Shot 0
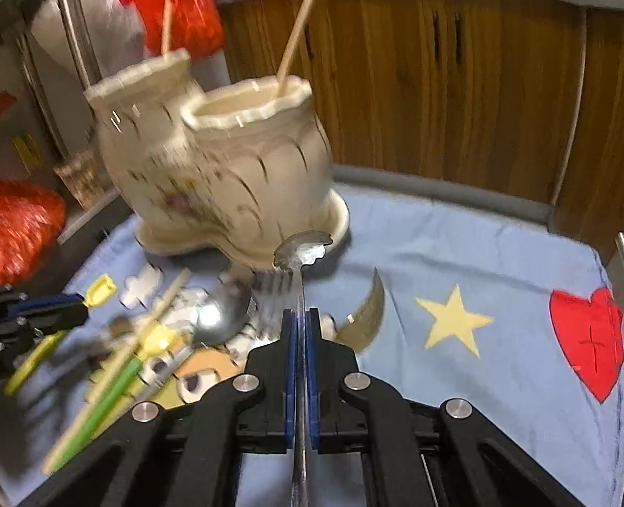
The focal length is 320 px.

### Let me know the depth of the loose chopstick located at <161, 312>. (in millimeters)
210 millimetres.

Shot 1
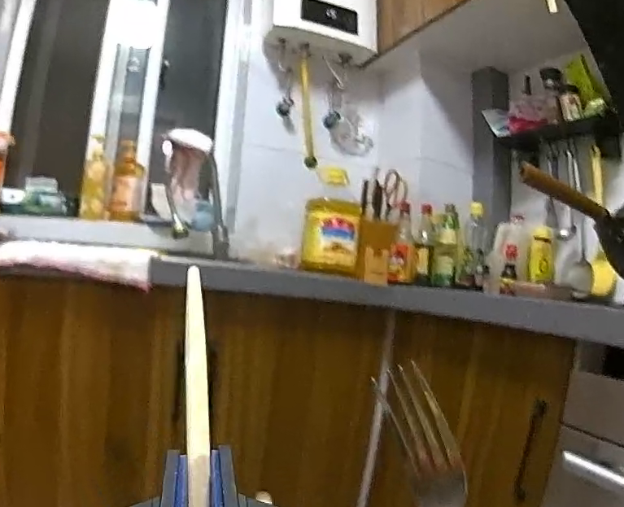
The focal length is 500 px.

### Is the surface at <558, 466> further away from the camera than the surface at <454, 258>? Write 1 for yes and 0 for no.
0

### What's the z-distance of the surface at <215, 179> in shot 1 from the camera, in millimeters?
1426 millimetres.

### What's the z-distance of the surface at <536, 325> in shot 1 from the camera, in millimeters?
645 millimetres.

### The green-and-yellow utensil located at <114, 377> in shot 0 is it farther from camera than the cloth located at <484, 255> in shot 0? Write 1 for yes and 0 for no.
0

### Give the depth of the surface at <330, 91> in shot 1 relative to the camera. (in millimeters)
1596 millimetres.

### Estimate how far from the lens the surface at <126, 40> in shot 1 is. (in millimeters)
1526 millimetres.

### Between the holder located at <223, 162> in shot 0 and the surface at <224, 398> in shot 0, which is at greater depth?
The holder located at <223, 162> in shot 0.

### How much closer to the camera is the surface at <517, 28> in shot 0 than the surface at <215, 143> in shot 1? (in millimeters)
1092 millimetres.

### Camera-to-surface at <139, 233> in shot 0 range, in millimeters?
249 millimetres.

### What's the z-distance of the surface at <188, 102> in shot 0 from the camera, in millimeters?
182 millimetres.

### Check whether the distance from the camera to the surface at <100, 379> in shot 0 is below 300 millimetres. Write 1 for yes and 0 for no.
1

